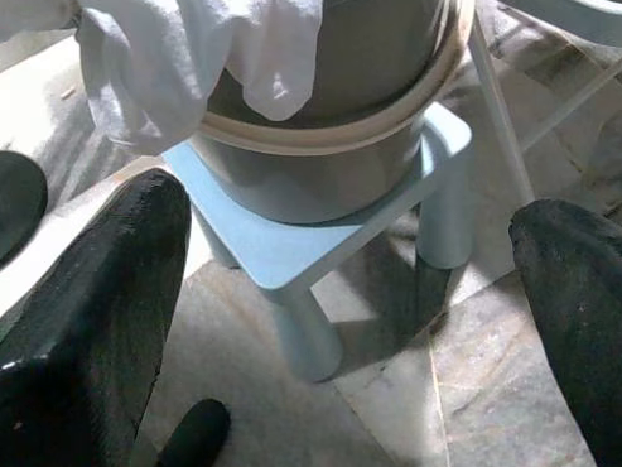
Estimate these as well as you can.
<question>Which has more distance from the camera: the light blue stool near <288, 249> or the surface at <360, 6>? Return JSON.</question>
<answer>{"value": "light blue stool near <288, 249>"}</answer>
<question>For the log: distance between the light blue stool near <288, 249> and the grey bucket near <376, 73> (centimeters)? Return JSON.</question>
<answer>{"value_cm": 24.9}</answer>
<question>Camera distance of the grey bucket near <376, 73> (centimeters)? Return JSON.</question>
<answer>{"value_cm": 33.8}</answer>
<question>How far do you reckon the surface at <487, 259> is from the surface at <414, 311> (centimeters)? Return JSON.</question>
<answer>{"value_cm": 14.3}</answer>
<question>How far is the surface at <423, 169> from where the picture was taken (centimeters)? Return JSON.</question>
<answer>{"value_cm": 55.2}</answer>
<question>Would you say the surface at <419, 0> or the surface at <616, 456> is farther from the camera? Return JSON.</question>
<answer>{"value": "surface at <419, 0>"}</answer>
<question>Camera distance of the surface at <414, 311> (centimeters)? Return JSON.</question>
<answer>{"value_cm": 77.7}</answer>
<question>Distance from the surface at <423, 169> to the surface at <360, 6> (centimeters)? Return JSON.</question>
<answer>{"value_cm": 29.6}</answer>
